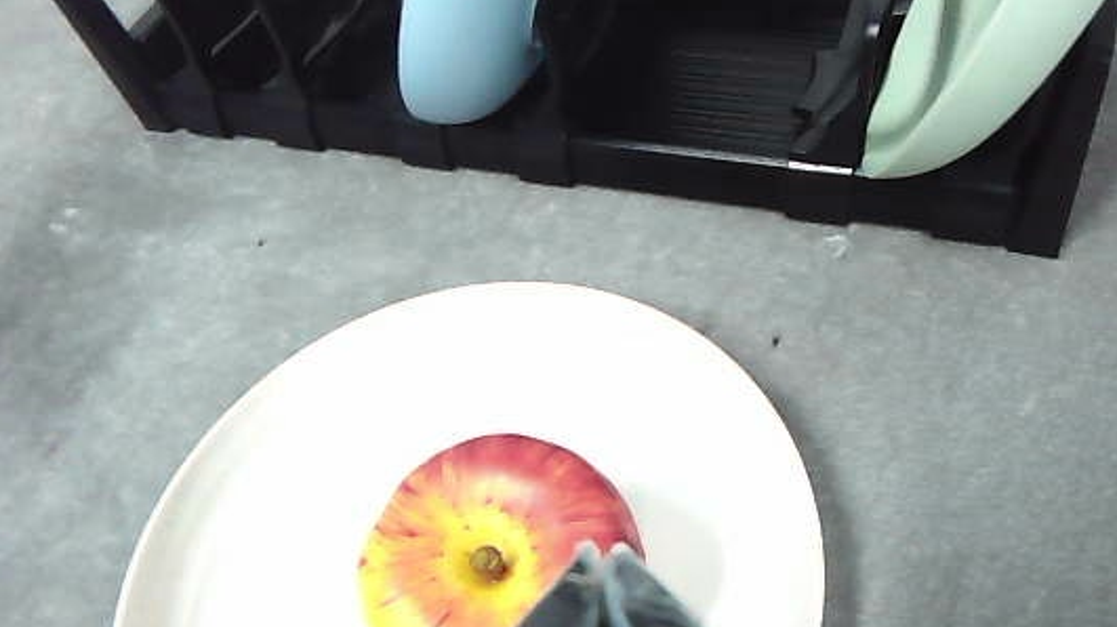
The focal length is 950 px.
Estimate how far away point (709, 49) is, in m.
0.402
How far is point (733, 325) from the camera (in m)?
0.326
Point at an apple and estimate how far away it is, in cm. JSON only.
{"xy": [486, 522], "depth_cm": 22.2}
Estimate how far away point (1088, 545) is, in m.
0.261
